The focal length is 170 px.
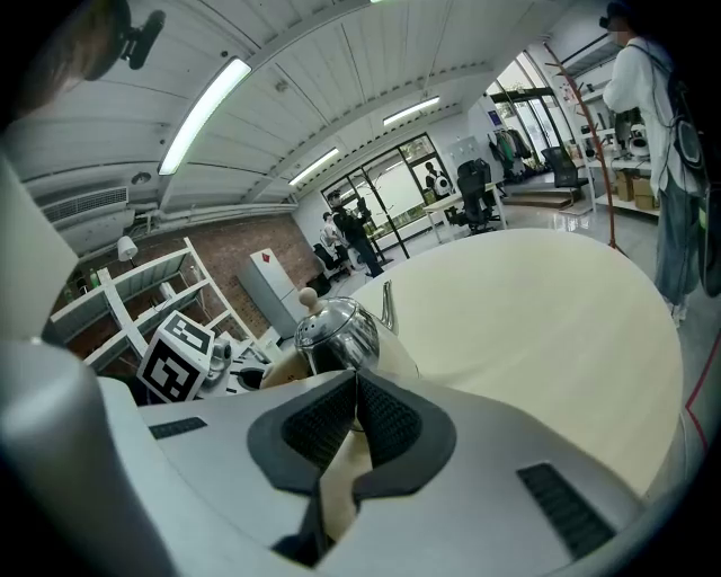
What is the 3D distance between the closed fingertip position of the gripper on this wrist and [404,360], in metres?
0.144

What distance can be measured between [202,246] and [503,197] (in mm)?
6681

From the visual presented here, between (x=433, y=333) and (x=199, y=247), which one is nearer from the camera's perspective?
(x=433, y=333)

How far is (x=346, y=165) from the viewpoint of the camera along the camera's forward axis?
14.036ft

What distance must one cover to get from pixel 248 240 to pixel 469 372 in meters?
4.036

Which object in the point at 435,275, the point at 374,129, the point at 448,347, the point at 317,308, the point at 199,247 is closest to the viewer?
the point at 317,308

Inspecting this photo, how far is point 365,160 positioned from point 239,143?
3.674 meters

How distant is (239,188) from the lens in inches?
107.49

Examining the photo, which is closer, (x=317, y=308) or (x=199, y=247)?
(x=317, y=308)

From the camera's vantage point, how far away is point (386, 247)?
5.094 m

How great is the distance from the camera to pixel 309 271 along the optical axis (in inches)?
189.72

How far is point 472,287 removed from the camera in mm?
413

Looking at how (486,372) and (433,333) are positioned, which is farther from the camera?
(433,333)

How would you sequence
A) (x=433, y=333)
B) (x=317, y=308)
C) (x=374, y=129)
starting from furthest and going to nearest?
(x=374, y=129) > (x=433, y=333) > (x=317, y=308)

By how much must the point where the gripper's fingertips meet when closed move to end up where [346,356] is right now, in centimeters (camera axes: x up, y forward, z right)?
(-2.6, 7.7, -0.6)

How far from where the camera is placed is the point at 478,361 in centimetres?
24.2

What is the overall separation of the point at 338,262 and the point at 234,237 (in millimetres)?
2841

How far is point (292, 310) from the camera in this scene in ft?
9.242

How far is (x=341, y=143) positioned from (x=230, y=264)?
360.0cm

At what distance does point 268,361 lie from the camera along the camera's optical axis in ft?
6.679

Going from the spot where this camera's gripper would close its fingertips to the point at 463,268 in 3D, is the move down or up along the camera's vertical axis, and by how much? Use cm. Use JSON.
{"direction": "up", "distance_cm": 11.2}

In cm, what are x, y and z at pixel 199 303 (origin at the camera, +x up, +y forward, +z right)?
(-24.1, 186.7, -218.6)

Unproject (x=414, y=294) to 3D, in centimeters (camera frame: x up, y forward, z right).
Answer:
(-2.8, 55.6, 18.7)

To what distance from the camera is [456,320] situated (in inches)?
13.86

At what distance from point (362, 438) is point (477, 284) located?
0.449 m

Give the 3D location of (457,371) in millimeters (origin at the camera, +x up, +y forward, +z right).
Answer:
(-145, 250, 170)

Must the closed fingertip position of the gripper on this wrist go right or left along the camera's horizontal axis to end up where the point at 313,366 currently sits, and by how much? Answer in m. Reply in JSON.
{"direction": "left", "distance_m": 0.047}
